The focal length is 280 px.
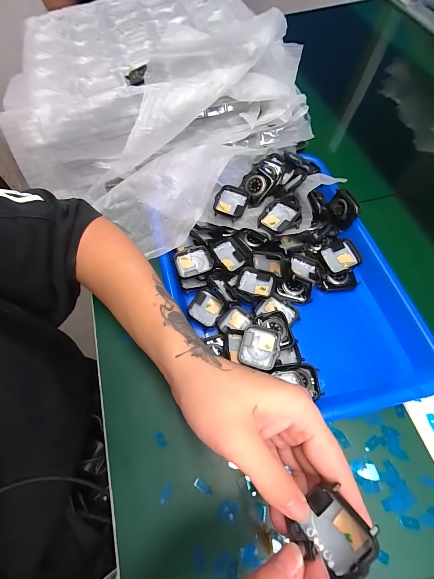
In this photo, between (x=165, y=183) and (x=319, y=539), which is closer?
(x=319, y=539)

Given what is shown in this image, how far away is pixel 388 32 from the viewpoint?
687 mm

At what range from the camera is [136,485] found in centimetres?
26.7

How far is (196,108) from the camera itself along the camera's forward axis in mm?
327

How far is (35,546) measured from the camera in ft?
0.904

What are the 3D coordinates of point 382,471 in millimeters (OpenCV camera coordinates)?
(150, 169, 277)

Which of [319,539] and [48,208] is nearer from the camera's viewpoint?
[319,539]

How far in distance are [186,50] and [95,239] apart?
0.859 feet

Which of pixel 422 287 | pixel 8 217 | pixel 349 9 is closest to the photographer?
pixel 8 217

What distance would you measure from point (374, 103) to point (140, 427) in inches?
37.02

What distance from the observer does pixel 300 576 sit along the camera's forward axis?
6.00 inches

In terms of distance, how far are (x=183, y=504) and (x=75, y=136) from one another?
0.412m

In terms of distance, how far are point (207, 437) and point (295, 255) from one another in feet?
0.788

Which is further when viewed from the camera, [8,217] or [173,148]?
[173,148]

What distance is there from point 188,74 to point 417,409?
1.429 feet

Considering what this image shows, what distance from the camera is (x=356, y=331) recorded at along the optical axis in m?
0.334

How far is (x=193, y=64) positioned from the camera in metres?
0.339

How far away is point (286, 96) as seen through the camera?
353 mm

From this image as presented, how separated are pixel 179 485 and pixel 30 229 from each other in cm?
28.4

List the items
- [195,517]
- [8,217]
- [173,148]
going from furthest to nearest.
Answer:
[173,148]
[195,517]
[8,217]

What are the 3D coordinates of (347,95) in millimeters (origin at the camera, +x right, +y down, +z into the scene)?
(346, -528, 814)

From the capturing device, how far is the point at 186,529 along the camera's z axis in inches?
10.02

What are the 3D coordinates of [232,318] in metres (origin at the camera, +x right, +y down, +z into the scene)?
(0.015, 0.034, 0.330)
